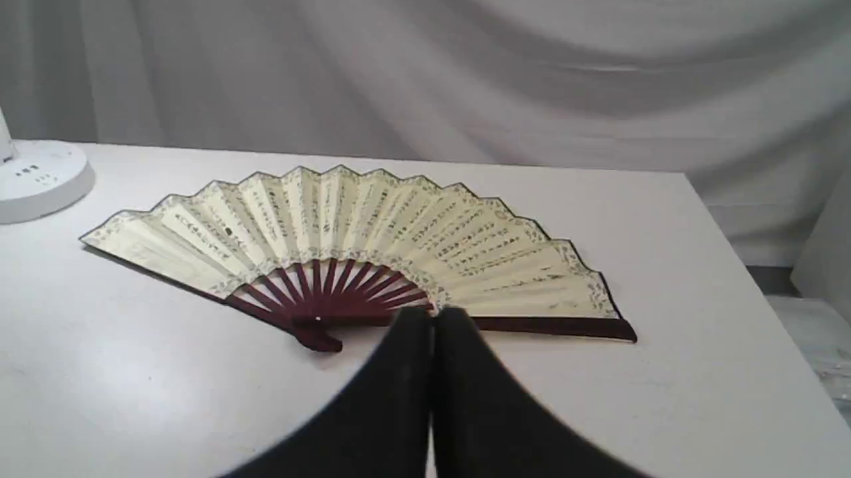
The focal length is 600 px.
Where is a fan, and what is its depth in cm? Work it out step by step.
Location: (346, 233)
Edges: (131, 265), (576, 250)
Size in the image = sqrt((576 - 131)^2 + (265 - 250)^2) = 445 px
Actual size ≈ 48.9 cm
Depth = focal length * actual size / size in the image = 600 * 48.9 / 445 = 65.9 cm
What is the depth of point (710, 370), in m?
0.569
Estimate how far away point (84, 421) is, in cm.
49.3
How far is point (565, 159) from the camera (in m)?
1.811
